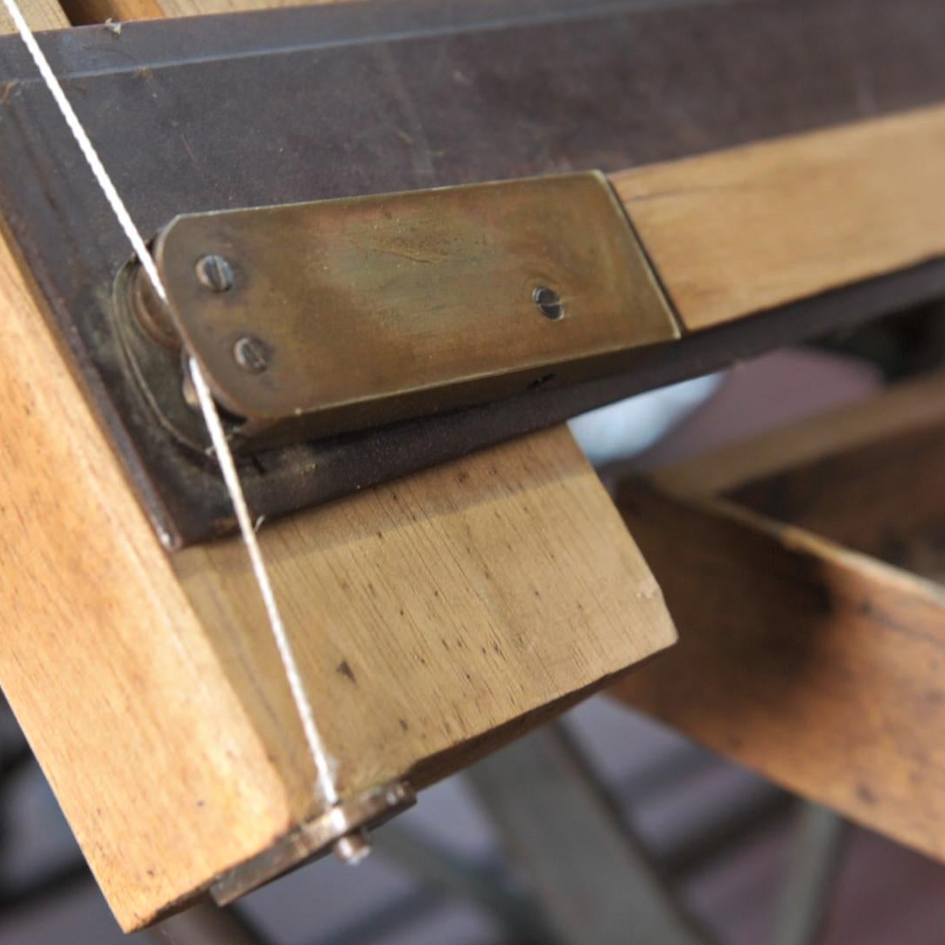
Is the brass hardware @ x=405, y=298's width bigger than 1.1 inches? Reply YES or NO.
YES.

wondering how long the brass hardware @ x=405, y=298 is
About 3.8 inches.

